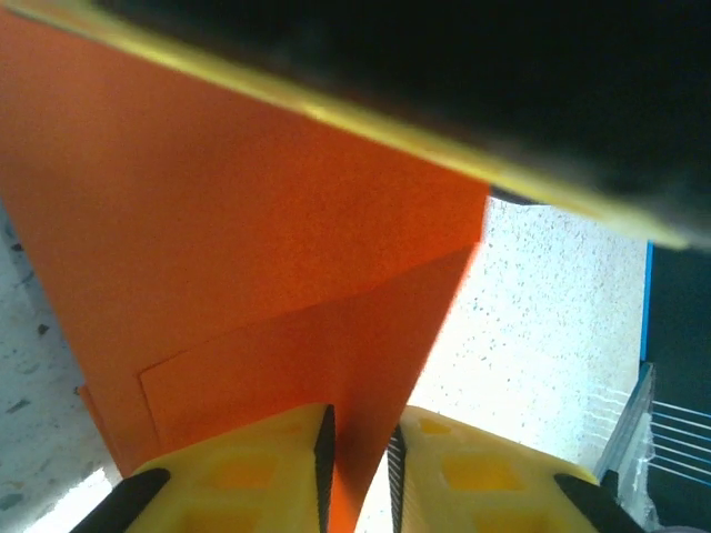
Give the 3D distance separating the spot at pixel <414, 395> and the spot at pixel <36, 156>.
0.146 m

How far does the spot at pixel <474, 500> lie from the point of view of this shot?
0.056 m

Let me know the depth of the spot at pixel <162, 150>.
0.088 m

